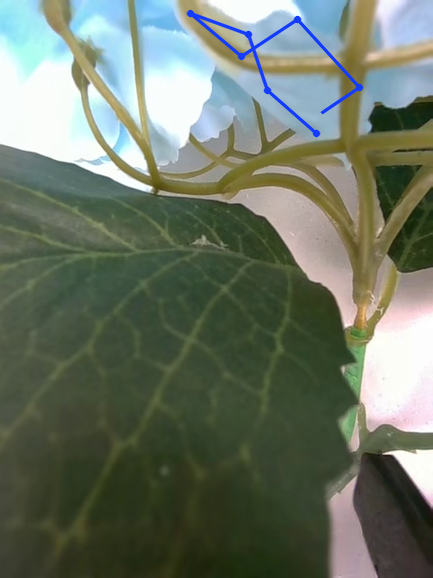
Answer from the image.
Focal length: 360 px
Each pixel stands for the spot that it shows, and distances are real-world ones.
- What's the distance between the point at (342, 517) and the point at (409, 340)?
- 7.3 cm
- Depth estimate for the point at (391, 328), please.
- 11.6 cm
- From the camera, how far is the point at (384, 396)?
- 12.0 cm
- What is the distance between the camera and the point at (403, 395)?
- 12.0 cm
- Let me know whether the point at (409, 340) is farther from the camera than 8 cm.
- Yes
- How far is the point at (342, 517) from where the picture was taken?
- 13.2 cm
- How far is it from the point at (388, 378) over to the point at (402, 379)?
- 0.5 cm
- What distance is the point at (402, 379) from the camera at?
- 11.9 cm
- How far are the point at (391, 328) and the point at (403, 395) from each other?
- 2.4 cm
